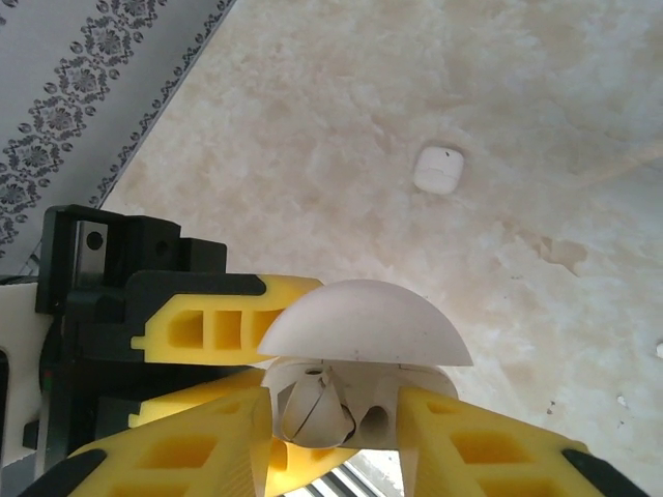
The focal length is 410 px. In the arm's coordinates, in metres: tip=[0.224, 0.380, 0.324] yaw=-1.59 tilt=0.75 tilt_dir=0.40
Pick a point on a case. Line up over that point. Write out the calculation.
Case: pixel (435, 382)
Where the gripper would land: (334, 406)
Offset right in the picture ≈ 0.022 m
Offset up in the picture ≈ 0.005 m
Picture right, in the arm's axes = (cos(yaw), sin(yaw)) = (cos(-1.59), sin(-1.59)) = (-0.019, -1.000)
Picture up, in the arm's axes = (-sin(yaw), cos(yaw)) = (1.000, -0.019)
Move = offset right * picture right + offset up * picture up = 0.022 * (-0.019, -1.000) + 0.005 * (1.000, -0.019) = (0.005, -0.022) m
New position = tip + move = (0.224, 0.380) + (0.005, -0.022) = (0.229, 0.358) m
Length of the move = sqrt(0.005^2 + (-0.022)^2) = 0.023 m
Lined up already (within 0.02 m)? 0.023 >= 0.02, so no
